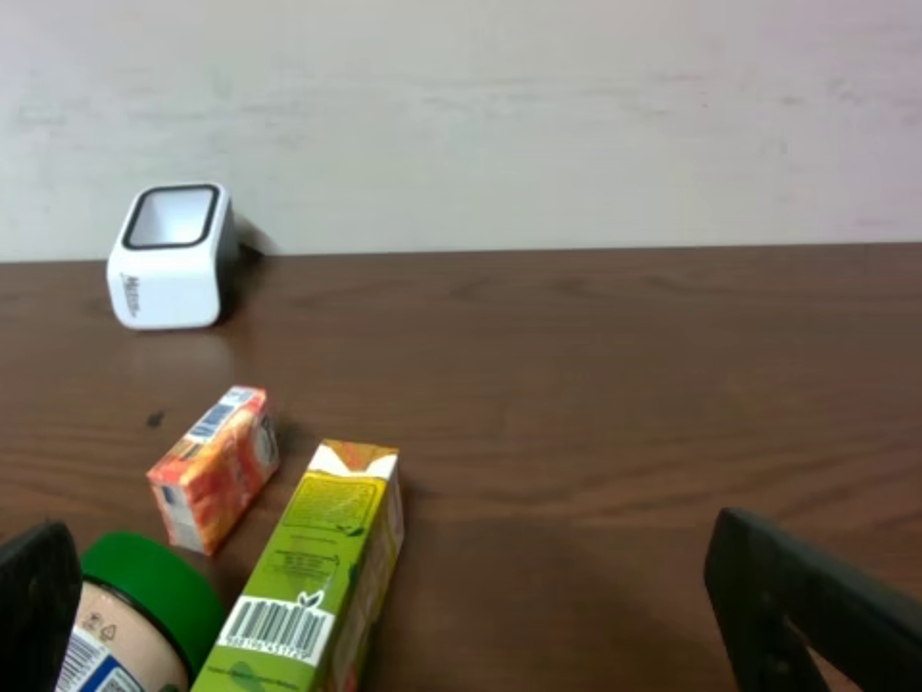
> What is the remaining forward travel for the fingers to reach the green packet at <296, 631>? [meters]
Approximately 0.073 meters.
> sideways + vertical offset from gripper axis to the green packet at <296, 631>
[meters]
0.028 meters left / 0.099 meters down.
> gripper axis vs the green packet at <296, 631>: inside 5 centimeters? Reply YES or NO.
NO.
